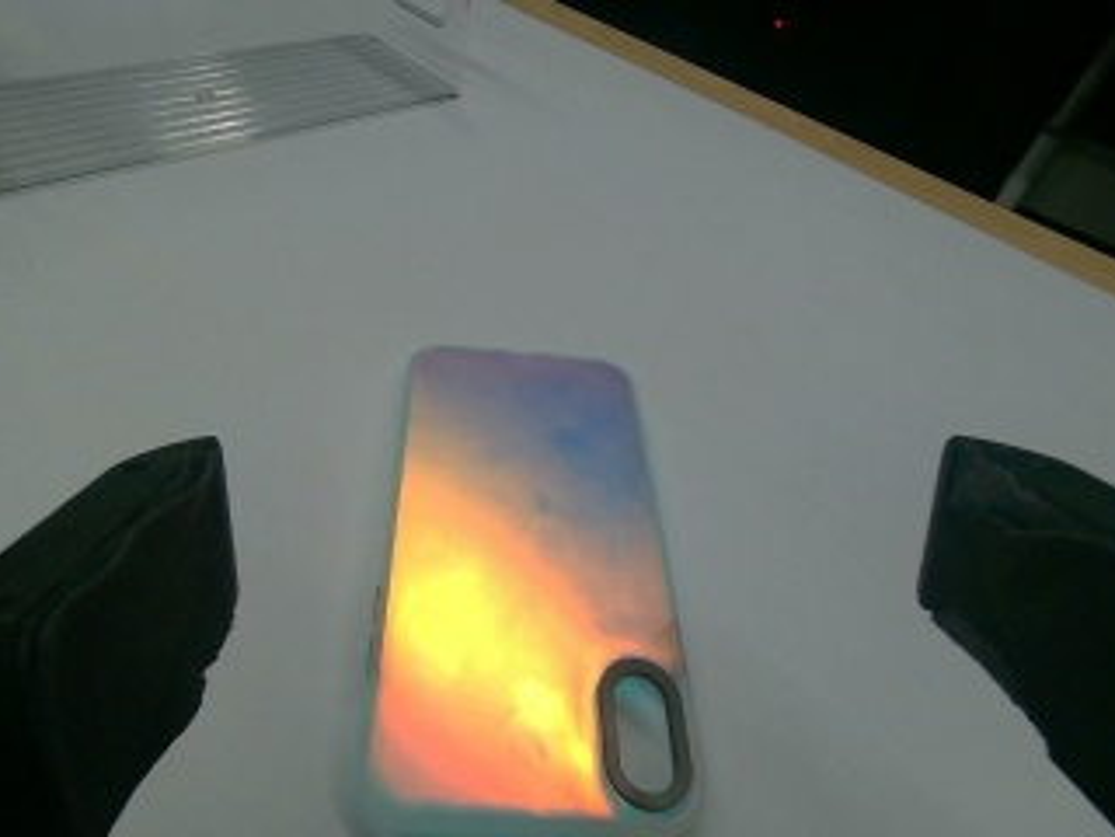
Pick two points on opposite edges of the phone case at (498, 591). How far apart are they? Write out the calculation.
True size ≈ 7.4 cm
Endpoints: (382, 593), (671, 589)
Size in the image = sqrt((671 - 382)^2 + (593 - 589)^2) = 289 px
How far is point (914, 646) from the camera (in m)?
0.201
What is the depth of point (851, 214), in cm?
37.8
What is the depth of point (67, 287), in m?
0.255
